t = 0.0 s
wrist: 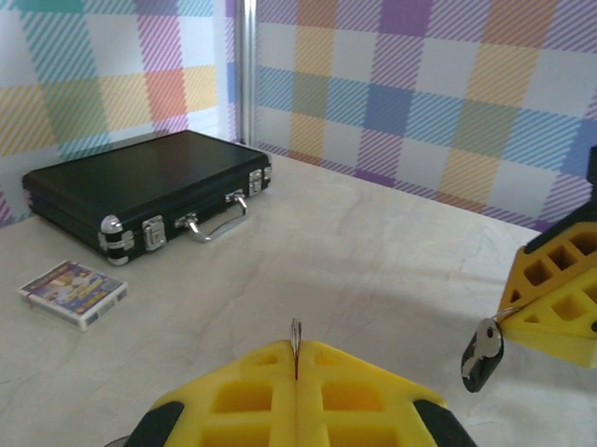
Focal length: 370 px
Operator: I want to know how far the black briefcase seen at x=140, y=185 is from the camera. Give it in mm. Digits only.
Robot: 468
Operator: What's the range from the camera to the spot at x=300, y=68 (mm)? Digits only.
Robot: 773
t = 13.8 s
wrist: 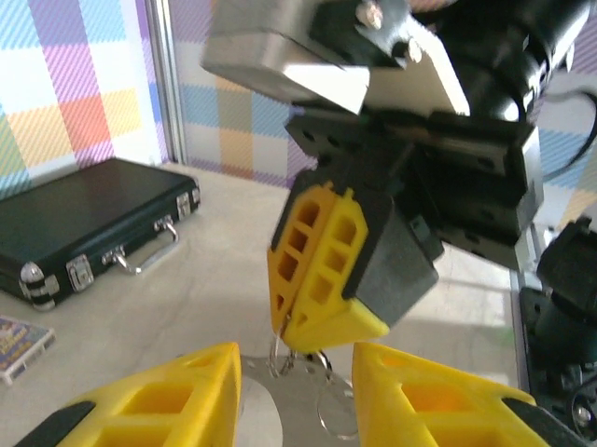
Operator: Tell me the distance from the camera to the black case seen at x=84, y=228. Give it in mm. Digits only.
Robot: 464
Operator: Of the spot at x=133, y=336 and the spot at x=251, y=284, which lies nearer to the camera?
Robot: spot at x=133, y=336
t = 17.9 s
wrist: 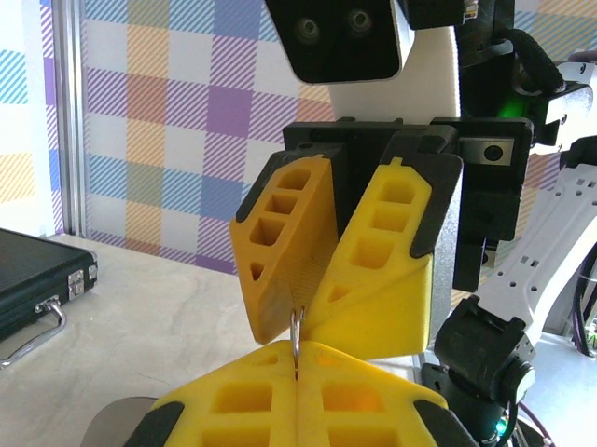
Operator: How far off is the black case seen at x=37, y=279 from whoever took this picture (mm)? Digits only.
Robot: 468
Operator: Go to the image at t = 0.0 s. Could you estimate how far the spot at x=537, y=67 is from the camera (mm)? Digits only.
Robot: 556
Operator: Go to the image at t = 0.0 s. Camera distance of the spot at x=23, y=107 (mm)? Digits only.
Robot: 500
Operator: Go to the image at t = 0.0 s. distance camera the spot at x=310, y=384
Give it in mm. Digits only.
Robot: 70
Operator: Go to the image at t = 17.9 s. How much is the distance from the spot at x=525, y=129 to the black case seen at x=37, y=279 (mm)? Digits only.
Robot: 545
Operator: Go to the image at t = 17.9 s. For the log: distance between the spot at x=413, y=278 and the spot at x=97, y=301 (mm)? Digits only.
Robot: 572
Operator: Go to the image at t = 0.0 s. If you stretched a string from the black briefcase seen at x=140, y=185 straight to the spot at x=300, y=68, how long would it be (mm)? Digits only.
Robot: 465
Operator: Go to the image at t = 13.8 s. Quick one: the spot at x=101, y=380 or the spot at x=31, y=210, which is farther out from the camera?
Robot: spot at x=31, y=210
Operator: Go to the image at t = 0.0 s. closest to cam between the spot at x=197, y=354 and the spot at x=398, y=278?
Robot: spot at x=197, y=354
